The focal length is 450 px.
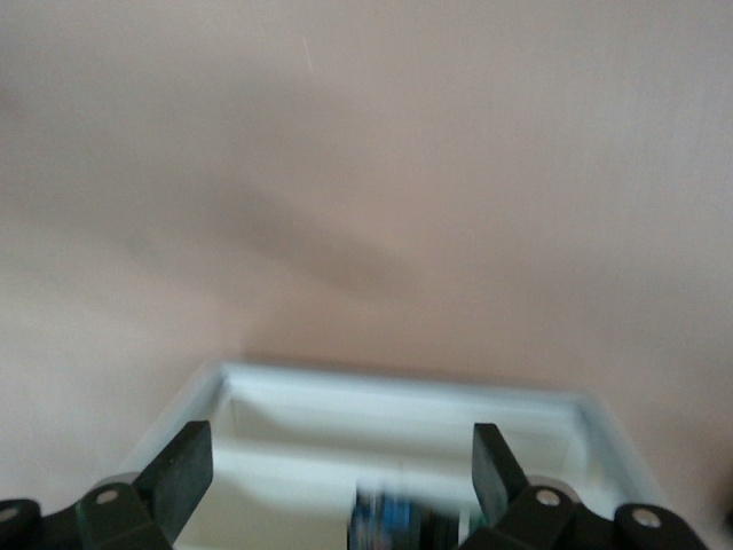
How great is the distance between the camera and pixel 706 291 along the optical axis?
0.893 feet

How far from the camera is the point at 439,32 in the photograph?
242mm

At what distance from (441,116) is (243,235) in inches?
5.95

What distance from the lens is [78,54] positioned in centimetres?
27.5

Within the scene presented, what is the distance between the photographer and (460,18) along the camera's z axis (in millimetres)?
238

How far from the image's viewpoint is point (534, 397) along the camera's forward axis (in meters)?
0.31

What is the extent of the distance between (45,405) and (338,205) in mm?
331

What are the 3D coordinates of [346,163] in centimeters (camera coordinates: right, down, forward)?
(-1.5, -7.2, 27.6)

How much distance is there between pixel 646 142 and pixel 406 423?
230 mm

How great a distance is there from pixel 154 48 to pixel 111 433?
32.2 centimetres

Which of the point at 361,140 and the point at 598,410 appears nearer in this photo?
the point at 361,140

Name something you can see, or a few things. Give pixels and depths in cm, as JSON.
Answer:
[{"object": "white drawer", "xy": [412, 389], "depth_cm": 31.0}]

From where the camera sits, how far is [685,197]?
25.4 cm

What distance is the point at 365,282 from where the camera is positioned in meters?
0.30

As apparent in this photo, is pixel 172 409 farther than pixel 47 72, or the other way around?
pixel 172 409

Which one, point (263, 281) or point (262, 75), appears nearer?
point (262, 75)

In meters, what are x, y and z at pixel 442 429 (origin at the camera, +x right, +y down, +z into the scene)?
(0.051, 0.104, 0.309)

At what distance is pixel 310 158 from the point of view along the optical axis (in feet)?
0.91
